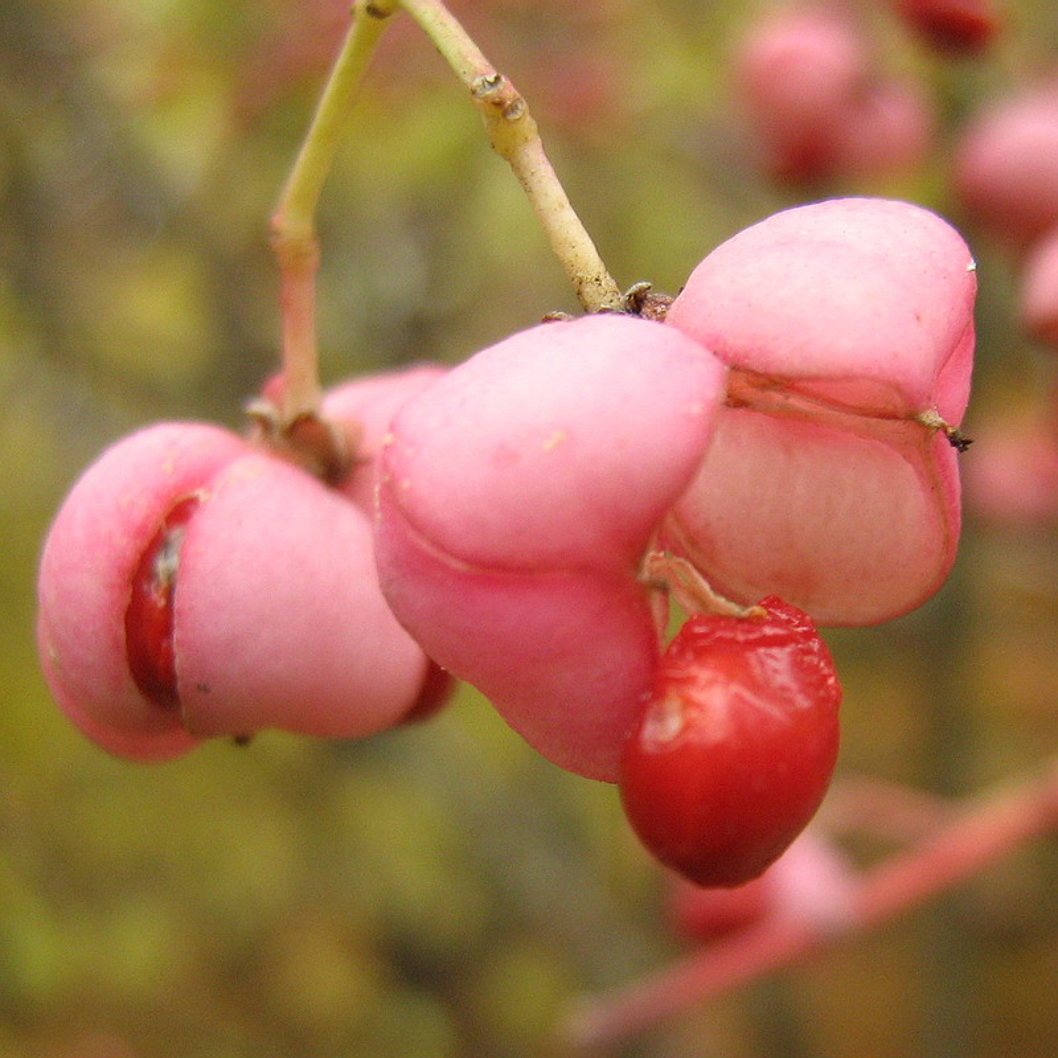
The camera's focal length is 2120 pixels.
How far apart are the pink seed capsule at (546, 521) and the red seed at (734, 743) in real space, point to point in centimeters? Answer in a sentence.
Measured in 3D, the distance from the pink seed capsule at (546, 521) to the red seed at (734, 743) is 0.7 cm.
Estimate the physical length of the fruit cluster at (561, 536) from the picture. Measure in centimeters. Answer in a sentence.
The maximum extent of the fruit cluster at (561, 536) is roughly 2.3 cm.
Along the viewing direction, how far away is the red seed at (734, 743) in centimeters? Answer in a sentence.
The distance from the camera to the red seed at (734, 743) comes out to 5.1 cm.
